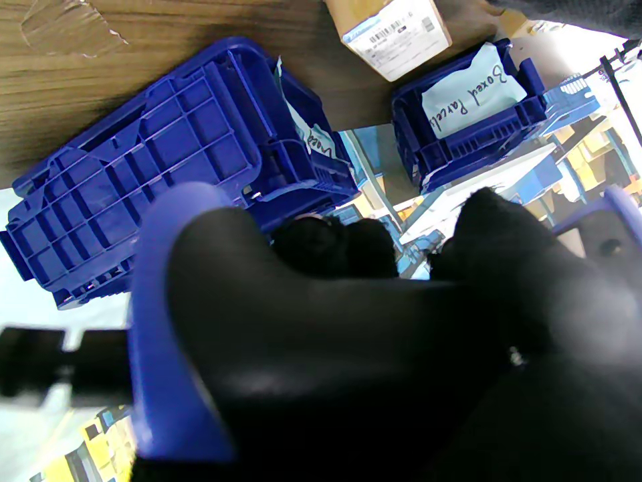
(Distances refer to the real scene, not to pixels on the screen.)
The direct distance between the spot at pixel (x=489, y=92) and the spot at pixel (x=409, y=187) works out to 27.4 centimetres.
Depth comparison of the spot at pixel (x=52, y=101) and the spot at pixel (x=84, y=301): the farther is the spot at pixel (x=84, y=301).
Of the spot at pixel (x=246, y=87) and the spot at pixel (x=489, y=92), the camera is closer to the spot at pixel (x=246, y=87).
